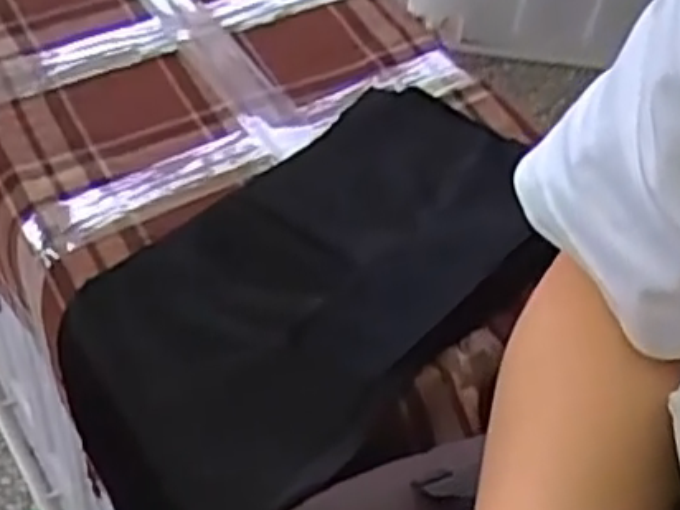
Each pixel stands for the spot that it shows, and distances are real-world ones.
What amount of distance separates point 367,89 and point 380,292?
10.97 inches

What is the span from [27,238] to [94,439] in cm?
22.4

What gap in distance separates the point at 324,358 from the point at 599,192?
364 millimetres

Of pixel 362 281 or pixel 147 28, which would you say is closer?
pixel 362 281

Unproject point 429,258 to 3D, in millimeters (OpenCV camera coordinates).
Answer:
(68, 3, 738)

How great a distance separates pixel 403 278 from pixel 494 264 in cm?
6.7

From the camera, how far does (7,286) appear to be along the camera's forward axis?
2.820 feet

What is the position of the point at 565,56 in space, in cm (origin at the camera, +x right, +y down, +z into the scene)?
(39.4, -34.5, 174.5)

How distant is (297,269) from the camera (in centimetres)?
72.7

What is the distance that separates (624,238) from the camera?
0.31 meters

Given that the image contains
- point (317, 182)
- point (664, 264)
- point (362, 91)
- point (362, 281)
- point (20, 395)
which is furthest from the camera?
point (20, 395)

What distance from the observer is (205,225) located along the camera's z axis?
775mm

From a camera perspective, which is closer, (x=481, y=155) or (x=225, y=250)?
(x=225, y=250)

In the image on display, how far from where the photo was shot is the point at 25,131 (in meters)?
0.84

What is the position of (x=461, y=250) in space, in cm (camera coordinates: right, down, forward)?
(9.2, -0.3, 73.9)

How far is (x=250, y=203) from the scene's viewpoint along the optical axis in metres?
0.79

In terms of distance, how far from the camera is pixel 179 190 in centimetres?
80.1

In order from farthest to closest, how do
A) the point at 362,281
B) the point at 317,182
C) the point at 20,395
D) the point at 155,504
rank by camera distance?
the point at 20,395
the point at 317,182
the point at 362,281
the point at 155,504

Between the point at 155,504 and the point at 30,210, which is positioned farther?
the point at 30,210

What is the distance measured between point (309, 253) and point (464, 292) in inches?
4.94

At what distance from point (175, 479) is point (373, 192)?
31.4cm

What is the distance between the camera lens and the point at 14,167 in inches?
31.62

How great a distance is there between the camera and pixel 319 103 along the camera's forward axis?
0.91m
